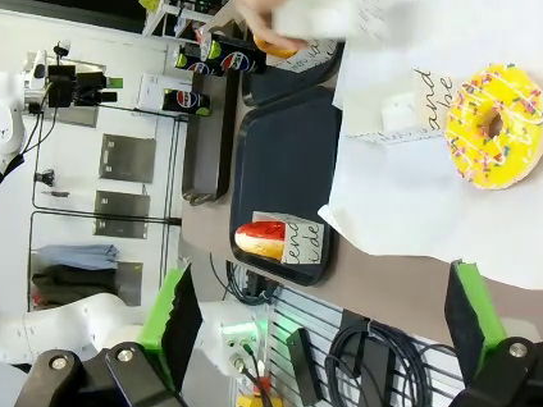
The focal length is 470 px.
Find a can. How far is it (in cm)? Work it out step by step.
Location: (192, 103)
Endpoints: (164, 99), (209, 105)
Size in the image = sqrt((209 - 164)**2 + (105 - 99)**2) = 45 px
Physical size ~ 9.3 cm
Depth = focal length * physical size / size in the image = 470 * 9.3 / 45 = 97.1 cm
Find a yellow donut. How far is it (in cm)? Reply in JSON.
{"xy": [500, 119], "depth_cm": 32.8}
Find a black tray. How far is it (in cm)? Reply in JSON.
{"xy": [288, 137], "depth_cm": 65.5}
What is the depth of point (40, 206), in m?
3.297
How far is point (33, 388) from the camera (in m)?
0.077
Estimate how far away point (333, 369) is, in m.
0.734
